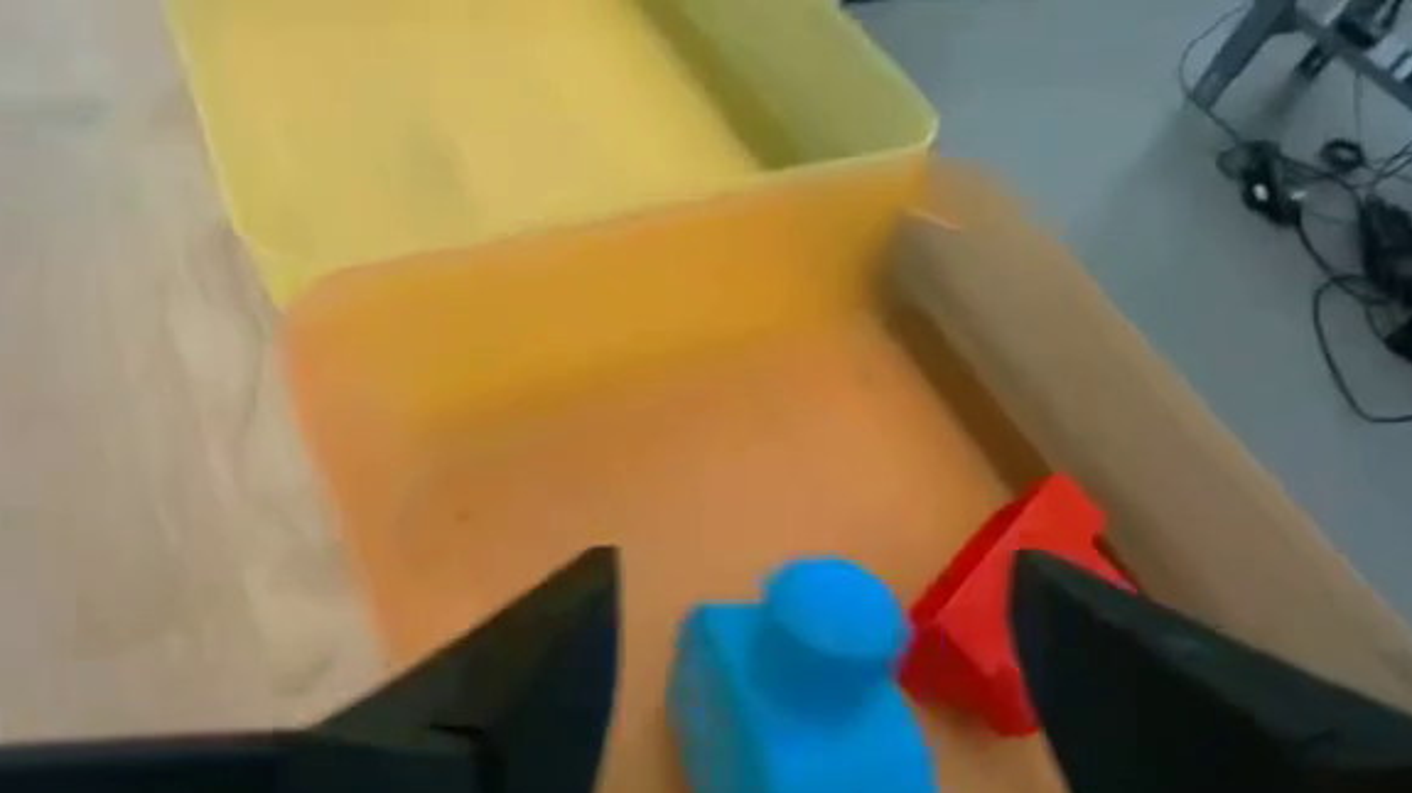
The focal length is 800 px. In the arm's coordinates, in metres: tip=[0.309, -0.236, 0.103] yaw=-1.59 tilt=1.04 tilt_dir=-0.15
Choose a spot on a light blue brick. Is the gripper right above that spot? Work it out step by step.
Light blue brick: at (804, 700)
Going straight down, the gripper lands at: (741, 719)
Error right in the picture ≈ 0.010 m
Error up in the picture ≈ 0.002 m
Picture right, in the arm's axes = (cos(yaw), sin(yaw)) = (cos(-1.59), sin(-1.59)) = (-0.019, -1.000)
Picture up, in the arm's axes = (-sin(yaw), cos(yaw)) = (1.000, -0.019)
Move = error right × picture right + error up × picture up = 0.010 × (-0.019, -1.000) + 0.002 × (1.000, -0.019) = (0.002, -0.010) m
Target = tip + move = (0.309, -0.236) + (0.002, -0.010) = (0.311, -0.246) m
Length of the move = √(0.002² + (-0.010)²) = 0.010 m
Lined up (within 0.02 m)? 0.010 < 0.02, so yes
